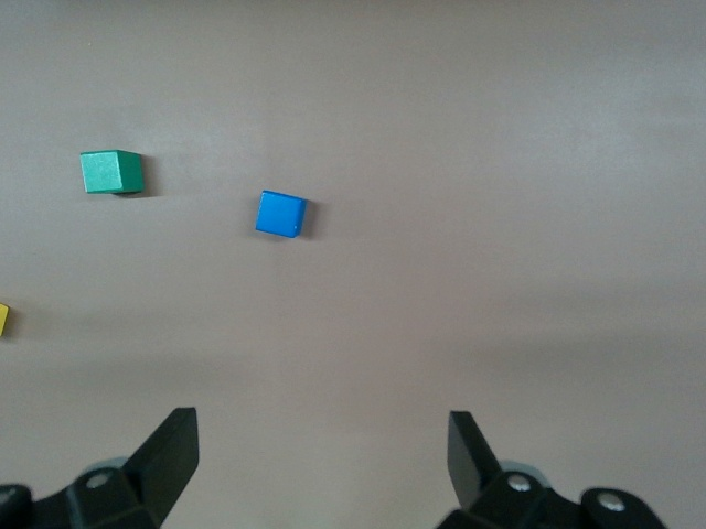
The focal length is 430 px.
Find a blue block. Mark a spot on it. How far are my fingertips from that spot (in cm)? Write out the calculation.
Where the fingertips would meet: pixel (327, 421), depth ≈ 16.4 cm
Blue block: pixel (280, 215), depth ≈ 51.8 cm
Forward = object depth - fingertip depth = 51.8 - 16.4 = 35.4 cm
Right of the fingertips ≈ -8.0 cm
Down from the fingertips ≈ -12.1 cm
Distance = √(forward² + right² + down²) = √(35.4² + (-8.0)² + (-12.1)²) = 38.3 cm
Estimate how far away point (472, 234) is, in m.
0.557
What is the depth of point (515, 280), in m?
0.562
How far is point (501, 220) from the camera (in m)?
0.552
